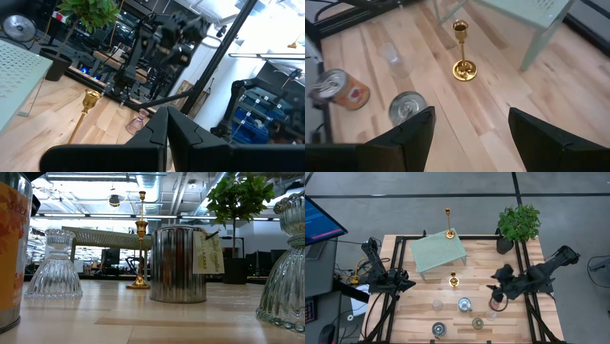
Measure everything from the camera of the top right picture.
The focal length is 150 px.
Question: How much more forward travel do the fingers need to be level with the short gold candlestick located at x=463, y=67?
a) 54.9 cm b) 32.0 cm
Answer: b) 32.0 cm

